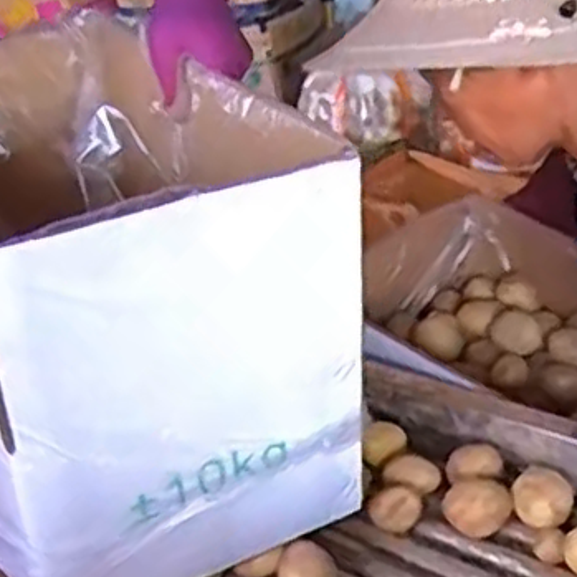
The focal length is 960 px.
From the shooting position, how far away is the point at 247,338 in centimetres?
60.6

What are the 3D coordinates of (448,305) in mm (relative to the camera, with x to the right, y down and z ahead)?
(189, 20, 1129)

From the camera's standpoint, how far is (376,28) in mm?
804

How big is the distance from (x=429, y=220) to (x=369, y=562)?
45.9cm

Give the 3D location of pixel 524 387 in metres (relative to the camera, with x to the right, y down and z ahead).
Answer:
(0.239, 0.100, 0.961)

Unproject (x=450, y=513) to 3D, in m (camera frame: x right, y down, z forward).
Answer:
(0.126, 0.174, 0.733)

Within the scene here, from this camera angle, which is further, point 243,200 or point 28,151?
point 28,151

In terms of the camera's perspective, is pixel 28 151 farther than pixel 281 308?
Yes

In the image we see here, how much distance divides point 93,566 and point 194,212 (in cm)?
23.9

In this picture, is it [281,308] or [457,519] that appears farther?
[457,519]

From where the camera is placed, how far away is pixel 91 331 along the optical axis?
55.2cm

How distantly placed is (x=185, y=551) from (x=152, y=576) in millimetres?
28

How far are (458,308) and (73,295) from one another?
643 millimetres

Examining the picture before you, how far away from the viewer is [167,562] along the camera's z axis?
63.5 cm

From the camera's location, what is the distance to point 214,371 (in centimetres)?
60.7

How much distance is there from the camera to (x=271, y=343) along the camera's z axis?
616 mm

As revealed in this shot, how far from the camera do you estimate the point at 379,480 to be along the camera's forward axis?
793 mm

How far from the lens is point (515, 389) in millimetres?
963

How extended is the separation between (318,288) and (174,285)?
3.80 inches

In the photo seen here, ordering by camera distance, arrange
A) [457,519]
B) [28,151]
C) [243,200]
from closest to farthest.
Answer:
[243,200]
[457,519]
[28,151]

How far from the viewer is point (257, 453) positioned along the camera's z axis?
638mm

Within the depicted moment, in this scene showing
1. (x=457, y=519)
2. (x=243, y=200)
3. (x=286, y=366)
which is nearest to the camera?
(x=243, y=200)

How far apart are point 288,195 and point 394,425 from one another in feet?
1.066
